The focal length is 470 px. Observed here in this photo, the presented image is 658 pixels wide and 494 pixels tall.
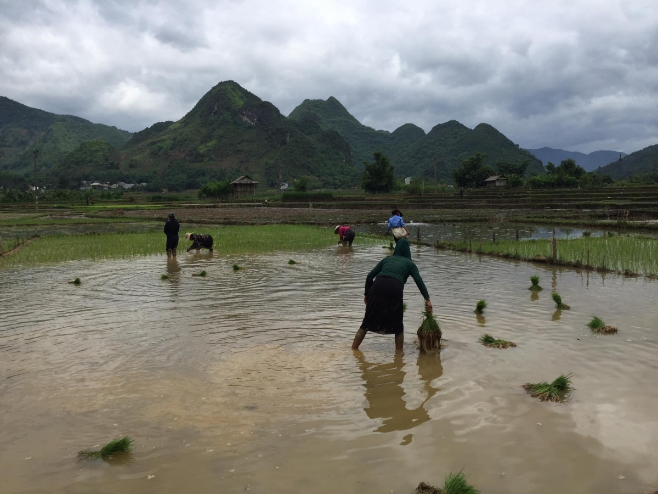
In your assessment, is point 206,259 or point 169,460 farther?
point 206,259

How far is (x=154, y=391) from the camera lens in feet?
16.2

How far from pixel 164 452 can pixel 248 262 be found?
10.9 metres

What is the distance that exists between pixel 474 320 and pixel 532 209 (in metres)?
34.2

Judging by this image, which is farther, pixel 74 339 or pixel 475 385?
pixel 74 339

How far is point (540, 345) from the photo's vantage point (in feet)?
20.6

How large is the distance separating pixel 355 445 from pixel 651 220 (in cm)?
3099

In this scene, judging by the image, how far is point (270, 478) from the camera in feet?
11.1

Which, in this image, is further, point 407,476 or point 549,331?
point 549,331

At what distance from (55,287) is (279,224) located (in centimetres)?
1908

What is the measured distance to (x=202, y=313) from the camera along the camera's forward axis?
8.18m

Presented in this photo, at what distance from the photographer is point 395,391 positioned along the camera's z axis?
4926 millimetres

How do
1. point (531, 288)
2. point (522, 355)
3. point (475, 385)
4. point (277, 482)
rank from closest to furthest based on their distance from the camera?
point (277, 482) < point (475, 385) < point (522, 355) < point (531, 288)

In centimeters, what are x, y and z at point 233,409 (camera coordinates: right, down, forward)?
(-92, 155, 446)

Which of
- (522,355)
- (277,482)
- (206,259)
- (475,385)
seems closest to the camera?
(277,482)

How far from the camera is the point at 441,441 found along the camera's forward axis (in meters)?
3.89

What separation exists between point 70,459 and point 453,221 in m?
29.2

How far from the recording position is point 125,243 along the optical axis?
19.3 m

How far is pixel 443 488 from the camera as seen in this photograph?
320 centimetres

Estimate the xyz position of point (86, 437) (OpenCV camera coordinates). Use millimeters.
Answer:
(-2066, 1626, 3984)

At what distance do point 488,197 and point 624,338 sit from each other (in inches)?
1780

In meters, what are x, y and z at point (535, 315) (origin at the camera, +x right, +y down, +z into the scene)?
(3.50, 1.16, 7.92)

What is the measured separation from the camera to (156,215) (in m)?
37.5
